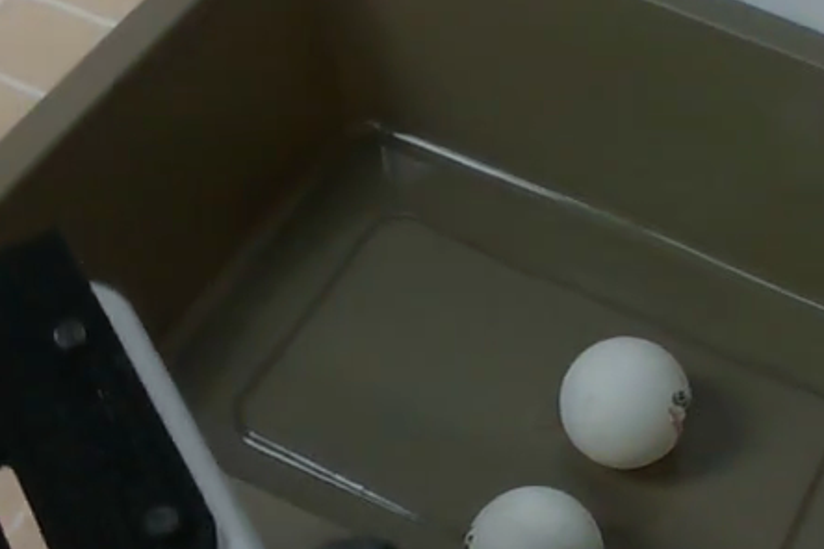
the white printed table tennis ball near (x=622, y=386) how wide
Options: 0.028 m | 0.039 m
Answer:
0.039 m
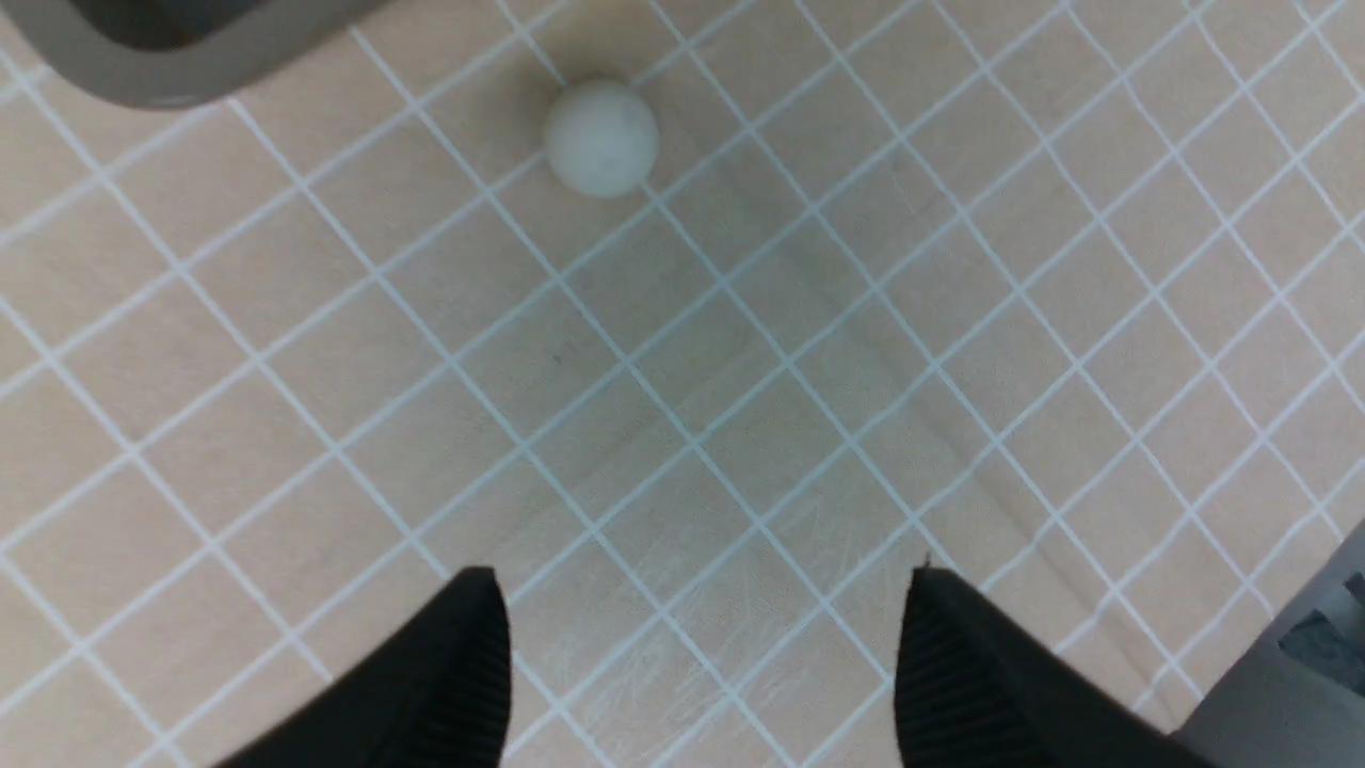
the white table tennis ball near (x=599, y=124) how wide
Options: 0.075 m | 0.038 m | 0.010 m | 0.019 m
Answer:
0.038 m
